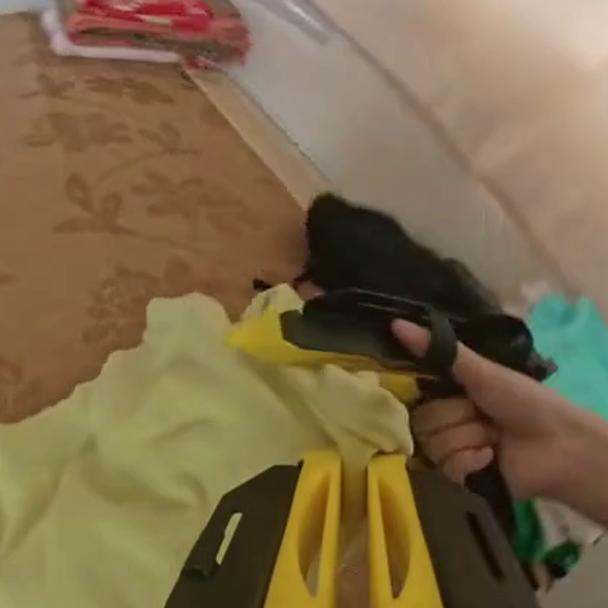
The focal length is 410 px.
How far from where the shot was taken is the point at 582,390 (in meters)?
0.40

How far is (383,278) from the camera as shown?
56.4 cm

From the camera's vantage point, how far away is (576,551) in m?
0.37

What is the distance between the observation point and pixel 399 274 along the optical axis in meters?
0.56
